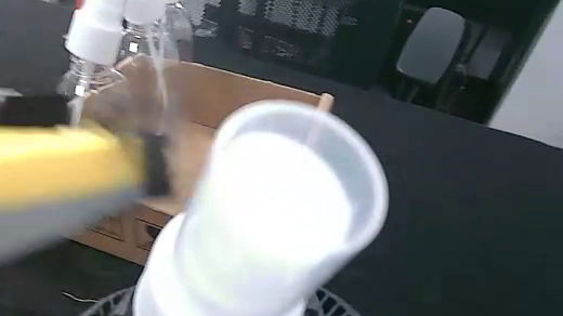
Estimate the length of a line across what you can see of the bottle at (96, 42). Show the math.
Real size: about 2.3 cm
Endpoints: (66, 37), (118, 46)
Apparent size = sqrt((118 - 66)^2 + (46 - 37)^2) = 53 px
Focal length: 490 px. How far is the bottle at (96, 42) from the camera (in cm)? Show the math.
Depth = focal length * real size / apparent size = 490 * 2.3 / 53 = 21.3 cm
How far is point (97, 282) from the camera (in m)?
0.262
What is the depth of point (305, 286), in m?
0.080
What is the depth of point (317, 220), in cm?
7.6
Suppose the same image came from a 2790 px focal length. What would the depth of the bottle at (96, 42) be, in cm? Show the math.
Depth = focal length * real size / apparent size = 2790 * 2.3 / 53 = 121.1 cm
